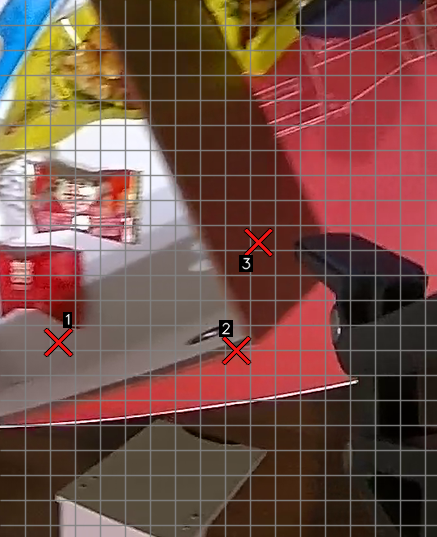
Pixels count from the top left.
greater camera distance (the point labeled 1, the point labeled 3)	point labeled 1
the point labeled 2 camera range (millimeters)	198
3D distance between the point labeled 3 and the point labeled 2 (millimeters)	48
